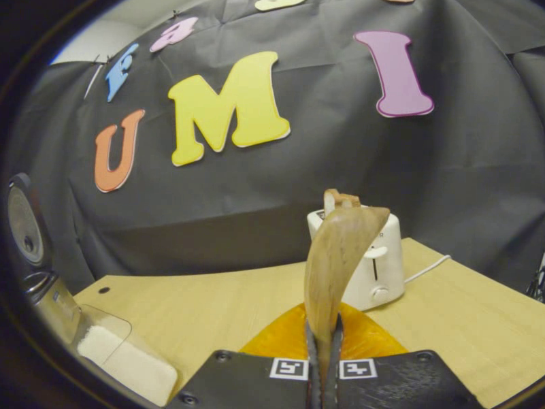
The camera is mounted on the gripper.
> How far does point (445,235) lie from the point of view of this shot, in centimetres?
Approximately 44.2 centimetres.
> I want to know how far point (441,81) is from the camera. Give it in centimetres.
Approximately 36.6 centimetres.
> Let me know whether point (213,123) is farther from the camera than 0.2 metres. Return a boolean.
True
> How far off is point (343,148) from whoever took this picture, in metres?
Approximately 0.461 metres.
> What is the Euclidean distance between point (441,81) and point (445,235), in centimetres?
Approximately 47.3 centimetres.
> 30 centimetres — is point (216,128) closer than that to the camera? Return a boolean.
False
